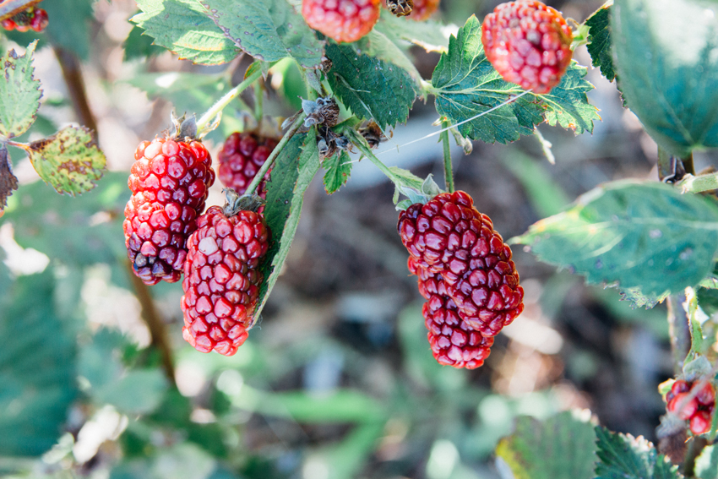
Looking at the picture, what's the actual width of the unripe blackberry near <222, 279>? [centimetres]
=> 1.3 cm
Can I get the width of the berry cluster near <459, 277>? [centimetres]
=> 1.8 cm
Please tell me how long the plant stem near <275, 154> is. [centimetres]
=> 1.8 cm
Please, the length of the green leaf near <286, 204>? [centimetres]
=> 3.7 cm
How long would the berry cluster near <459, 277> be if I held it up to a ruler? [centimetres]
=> 3.2 cm
